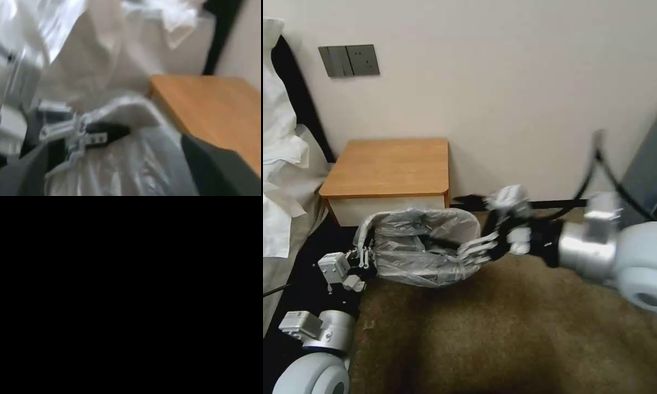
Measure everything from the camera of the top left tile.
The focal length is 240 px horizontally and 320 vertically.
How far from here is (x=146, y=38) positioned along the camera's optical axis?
2.113 feet

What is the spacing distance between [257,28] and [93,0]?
535 mm

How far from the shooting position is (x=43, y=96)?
0.50 m

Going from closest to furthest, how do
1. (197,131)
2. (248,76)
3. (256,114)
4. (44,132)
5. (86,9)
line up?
(44,132) < (86,9) < (197,131) < (256,114) < (248,76)

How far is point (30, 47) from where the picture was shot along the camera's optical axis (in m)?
0.45

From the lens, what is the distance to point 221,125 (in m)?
0.52

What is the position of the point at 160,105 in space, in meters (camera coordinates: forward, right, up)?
(0.566, 0.066, -0.014)

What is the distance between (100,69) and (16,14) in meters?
0.18

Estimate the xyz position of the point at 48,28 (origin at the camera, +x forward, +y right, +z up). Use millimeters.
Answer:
(415, -145, 93)

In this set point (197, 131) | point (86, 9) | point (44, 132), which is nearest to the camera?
point (44, 132)

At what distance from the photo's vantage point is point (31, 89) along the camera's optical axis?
0.819 ft

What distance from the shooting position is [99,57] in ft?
1.61

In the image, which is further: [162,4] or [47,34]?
[162,4]

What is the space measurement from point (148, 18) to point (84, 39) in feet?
0.75

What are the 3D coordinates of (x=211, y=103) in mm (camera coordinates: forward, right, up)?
(584, 186, -12)

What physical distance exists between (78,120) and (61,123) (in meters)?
0.02

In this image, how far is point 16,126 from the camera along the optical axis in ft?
0.80

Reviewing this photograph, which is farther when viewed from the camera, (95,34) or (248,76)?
(248,76)

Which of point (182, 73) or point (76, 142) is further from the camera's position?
point (182, 73)

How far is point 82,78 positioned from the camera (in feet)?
1.69

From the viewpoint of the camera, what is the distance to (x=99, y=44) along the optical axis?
45.7 centimetres

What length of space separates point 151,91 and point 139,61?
0.08 metres

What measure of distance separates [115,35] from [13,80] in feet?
0.88
